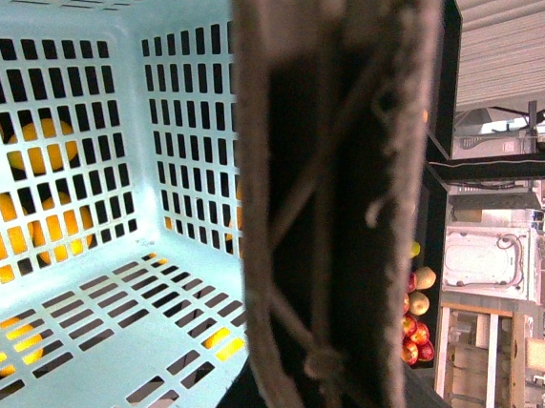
1. Camera-to-point at (78, 316) range in inches? No need to be exact.
13
2. For the point at (153, 95) and the point at (74, 8), which is farther from the camera?
point at (153, 95)
3. Estimate depth: the point at (50, 246). In inches, please. No need to be exact.
12
4. Could you work out the distance between the point at (74, 8) and the point at (153, 23) in inches? No need to be exact.
2
5. distance camera the point at (106, 336)
In inches, please. No need to be exact.
14
6. What depth does the camera see the point at (153, 23) at in inches? No need to be exact.
11
7. Camera distance of the point at (0, 319) in inches? No need to be exact.
11
